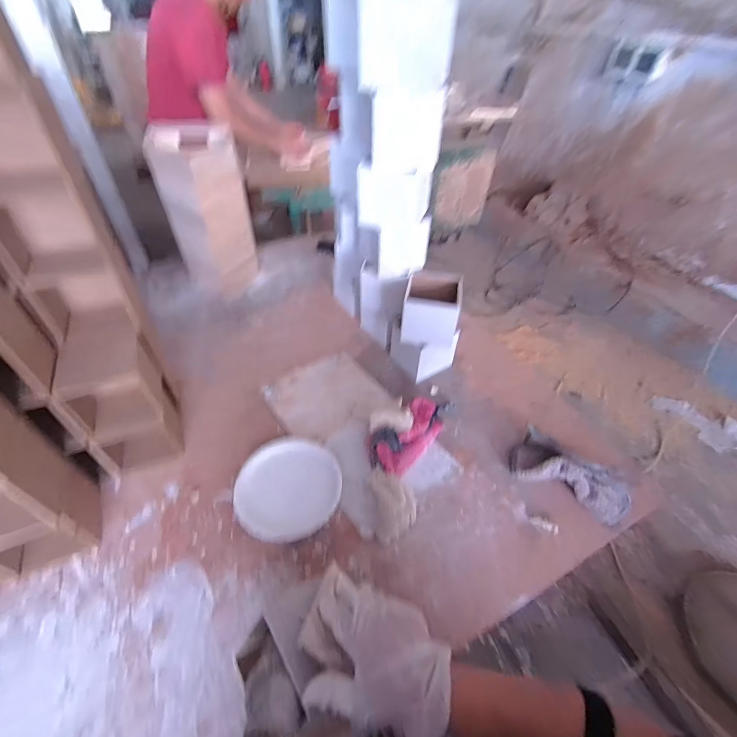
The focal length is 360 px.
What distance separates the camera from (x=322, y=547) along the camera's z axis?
0.586 m

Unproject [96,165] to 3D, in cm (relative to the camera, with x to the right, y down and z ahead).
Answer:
(-107.1, -80.1, 141.1)

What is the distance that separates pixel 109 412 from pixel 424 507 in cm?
56.3

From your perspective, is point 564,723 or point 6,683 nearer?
point 564,723

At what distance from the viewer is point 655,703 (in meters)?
0.939

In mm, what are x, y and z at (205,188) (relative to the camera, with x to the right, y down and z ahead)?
(-384, -423, 840)

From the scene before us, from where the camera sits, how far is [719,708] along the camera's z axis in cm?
95.6

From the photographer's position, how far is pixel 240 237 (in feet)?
3.266

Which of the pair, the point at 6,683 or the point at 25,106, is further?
the point at 6,683

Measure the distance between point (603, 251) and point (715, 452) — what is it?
4.292ft

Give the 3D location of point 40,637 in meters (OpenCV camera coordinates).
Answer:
(-0.452, 0.371, 0.494)

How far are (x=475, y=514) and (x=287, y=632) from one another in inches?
14.43

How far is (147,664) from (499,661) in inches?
38.27

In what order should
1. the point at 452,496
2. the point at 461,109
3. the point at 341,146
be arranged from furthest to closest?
the point at 461,109
the point at 341,146
the point at 452,496

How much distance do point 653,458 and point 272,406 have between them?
1.576 meters

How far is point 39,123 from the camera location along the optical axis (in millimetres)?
403

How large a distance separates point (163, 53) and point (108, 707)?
171.5 cm

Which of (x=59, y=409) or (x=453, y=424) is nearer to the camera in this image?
(x=59, y=409)

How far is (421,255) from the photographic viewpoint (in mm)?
779

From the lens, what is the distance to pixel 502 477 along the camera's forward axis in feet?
2.198

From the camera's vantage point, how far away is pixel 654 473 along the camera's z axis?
143.8 cm

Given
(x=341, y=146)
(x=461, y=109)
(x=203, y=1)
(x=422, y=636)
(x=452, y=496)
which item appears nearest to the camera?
(x=422, y=636)

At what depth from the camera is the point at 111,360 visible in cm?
57.9
